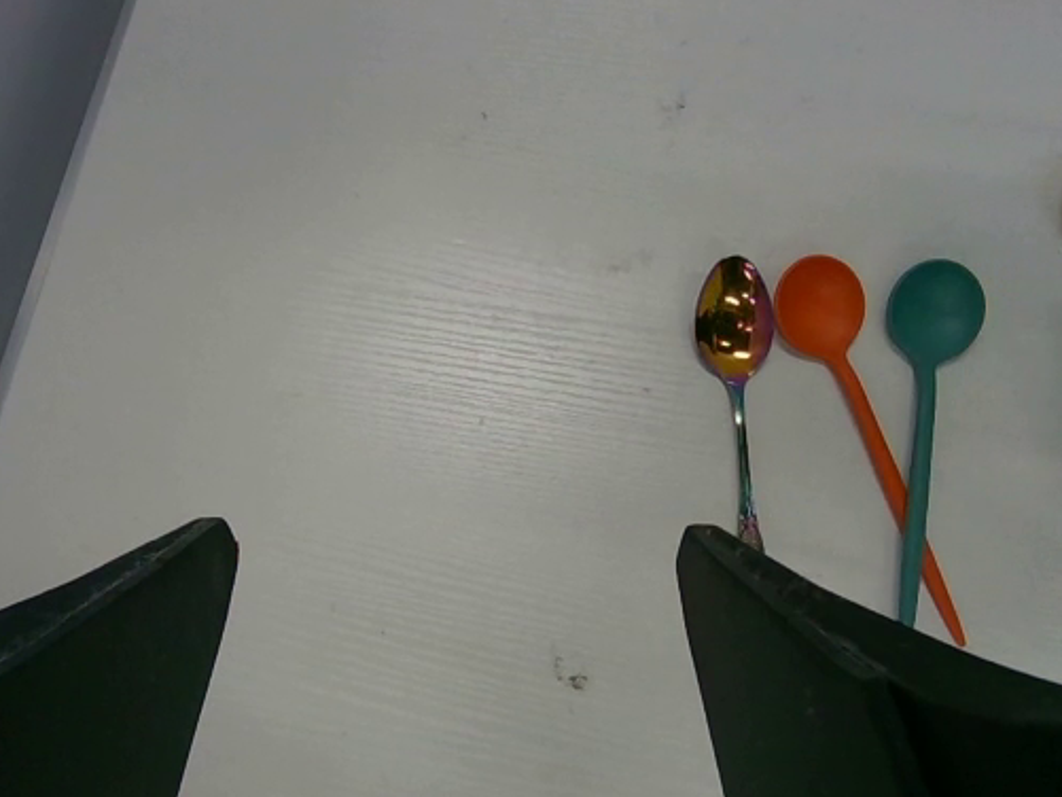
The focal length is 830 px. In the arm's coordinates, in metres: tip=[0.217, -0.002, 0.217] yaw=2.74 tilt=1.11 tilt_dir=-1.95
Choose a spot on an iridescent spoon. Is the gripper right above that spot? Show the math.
Iridescent spoon: pixel (736, 325)
Where the gripper would land: (495, 597)
Offset right in the picture ≈ 0.102 m
Offset up in the picture ≈ 0.113 m
Picture right, in the arm's axes = (cos(yaw), sin(yaw)) = (cos(2.74), sin(2.74)) = (-0.920, 0.391)
Picture up, in the arm's axes = (-sin(yaw), cos(yaw)) = (-0.391, -0.920)
Move = offset right × picture right + offset up × picture up = 0.102 × (-0.920, 0.391) + 0.113 × (-0.391, -0.920) = (-0.138, -0.064) m
Goal = tip + move = (0.217, -0.002) + (-0.138, -0.064) = (0.079, -0.066) m
Length of the move = √((-0.138)² + (-0.064)²) = 0.152 m
Lined up (within 0.02 m)? 0.152 ≥ 0.02, so no
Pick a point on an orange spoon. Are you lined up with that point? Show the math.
Orange spoon: pixel (821, 299)
Where the gripper would land: (495, 597)
Offset right in the picture ≈ 0.140 m
Offset up in the picture ≈ 0.126 m
Picture right, in the arm's axes = (cos(yaw), sin(yaw)) = (cos(2.74), sin(2.74)) = (-0.920, 0.391)
Picture up, in the arm's axes = (-sin(yaw), cos(yaw)) = (-0.391, -0.920)
Move = offset right × picture right + offset up × picture up = 0.140 × (-0.920, 0.391) + 0.126 × (-0.391, -0.920) = (-0.178, -0.061) m
Goal = tip + move = (0.217, -0.002) + (-0.178, -0.061) = (0.039, -0.063) m
Length of the move = √((-0.178)² + (-0.061)²) = 0.188 m
Lined up (within 0.02 m)? 0.188 ≥ 0.02, so no
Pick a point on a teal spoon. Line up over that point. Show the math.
Teal spoon: pixel (933, 316)
Where the gripper would land: (495, 597)
Offset right in the picture ≈ 0.189 m
Offset up in the picture ≈ 0.118 m
Picture right, in the arm's axes = (cos(yaw), sin(yaw)) = (cos(2.74), sin(2.74)) = (-0.920, 0.391)
Picture up, in the arm's axes = (-sin(yaw), cos(yaw)) = (-0.391, -0.920)
Move = offset right × picture right + offset up × picture up = 0.189 × (-0.920, 0.391) + 0.118 × (-0.391, -0.920) = (-0.220, -0.035) m
Goal = tip + move = (0.217, -0.002) + (-0.220, -0.035) = (-0.003, -0.037) m
Length of the move = √((-0.220)² + (-0.035)²) = 0.223 m
Lined up to begin with (within 0.02 m)? 0.223 ≥ 0.02, so no
